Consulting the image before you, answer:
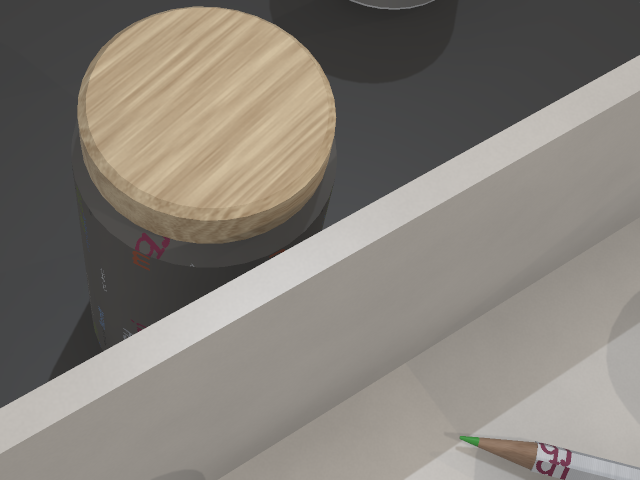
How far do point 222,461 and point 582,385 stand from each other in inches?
4.76

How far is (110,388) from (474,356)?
169mm

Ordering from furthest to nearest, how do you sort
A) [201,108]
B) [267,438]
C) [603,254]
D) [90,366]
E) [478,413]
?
[603,254], [478,413], [267,438], [201,108], [90,366]

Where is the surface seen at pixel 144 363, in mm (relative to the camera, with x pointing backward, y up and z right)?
(-232, -25, -35)

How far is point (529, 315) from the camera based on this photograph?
1.247 ft

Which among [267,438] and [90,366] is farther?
[267,438]

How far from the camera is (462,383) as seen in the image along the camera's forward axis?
366 mm

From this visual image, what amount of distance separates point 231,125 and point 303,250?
3.7cm

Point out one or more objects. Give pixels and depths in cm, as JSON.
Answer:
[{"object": "jar", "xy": [195, 160], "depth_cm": 26.0}]

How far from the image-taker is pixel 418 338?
1.150 ft

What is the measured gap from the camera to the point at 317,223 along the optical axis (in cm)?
28.5

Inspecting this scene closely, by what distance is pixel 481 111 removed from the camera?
42.1cm

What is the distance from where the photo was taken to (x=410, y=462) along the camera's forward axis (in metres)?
0.351

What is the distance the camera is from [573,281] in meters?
0.388

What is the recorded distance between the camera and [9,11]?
1.367 feet

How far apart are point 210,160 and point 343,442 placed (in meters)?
0.126

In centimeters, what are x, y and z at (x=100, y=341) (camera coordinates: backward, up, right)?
(-34.9, -3.1, -6.6)
